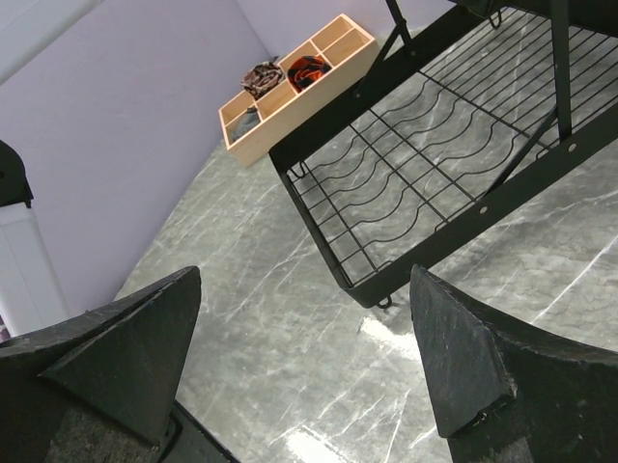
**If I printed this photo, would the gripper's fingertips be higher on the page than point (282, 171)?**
No

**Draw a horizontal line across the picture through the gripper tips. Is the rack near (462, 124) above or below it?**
Above

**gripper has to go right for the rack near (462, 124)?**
Yes

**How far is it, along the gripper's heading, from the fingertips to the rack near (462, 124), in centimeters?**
33.6 centimeters

